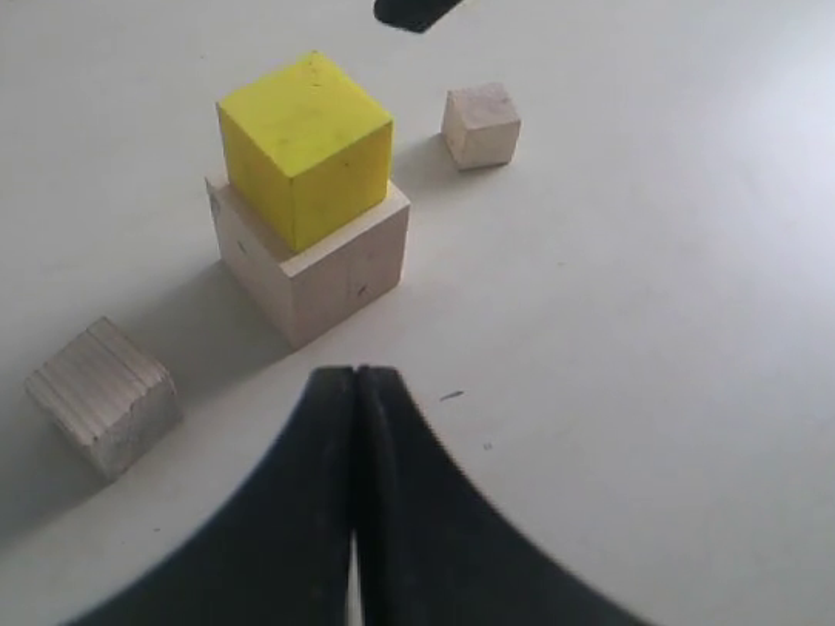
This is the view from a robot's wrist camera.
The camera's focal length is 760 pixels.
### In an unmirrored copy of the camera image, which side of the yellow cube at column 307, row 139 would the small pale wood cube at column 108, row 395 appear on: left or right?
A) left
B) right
A

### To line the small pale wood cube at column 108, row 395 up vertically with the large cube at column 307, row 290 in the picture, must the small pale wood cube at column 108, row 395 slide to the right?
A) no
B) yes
B

